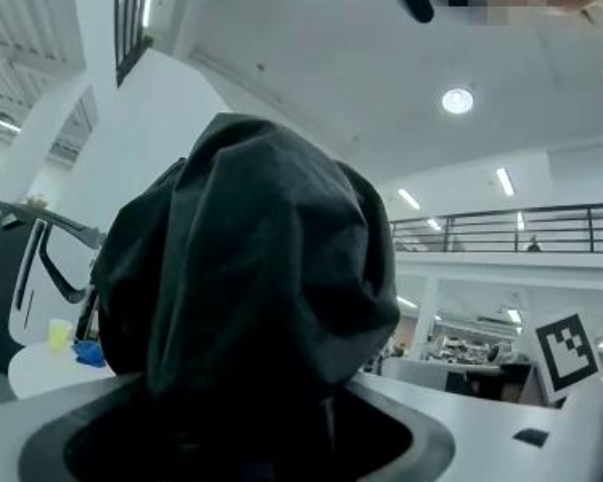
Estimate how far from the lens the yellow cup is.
0.4 m

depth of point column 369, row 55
3.9 m

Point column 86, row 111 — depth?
1.8 m

